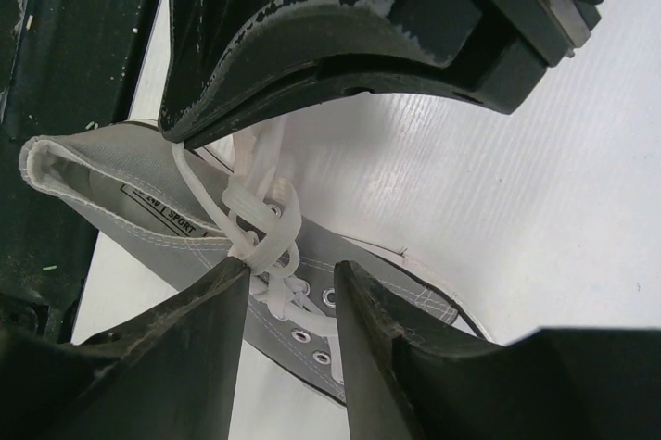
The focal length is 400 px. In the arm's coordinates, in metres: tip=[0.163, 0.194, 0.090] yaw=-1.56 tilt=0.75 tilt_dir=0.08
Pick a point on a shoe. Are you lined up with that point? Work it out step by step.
Shoe: pixel (114, 170)
Where the gripper would land if it went straight down: (292, 257)
Error right in the picture ≈ -0.077 m
Error up in the picture ≈ 0.036 m
Picture right, in the arm's axes = (cos(yaw), sin(yaw)) = (cos(-1.56), sin(-1.56)) = (0.011, -1.000)
Picture up, in the arm's axes = (-sin(yaw), cos(yaw)) = (1.000, 0.011)
Move = error right × picture right + error up × picture up = -0.077 × (0.011, -1.000) + 0.036 × (1.000, 0.011) = (0.035, 0.077) m
Goal = tip + move = (0.163, 0.194) + (0.035, 0.077) = (0.198, 0.271) m
Distance to move = √(0.035² + 0.077²) = 0.085 m
Lined up (within 0.02 m)? 0.085 ≥ 0.02, so no
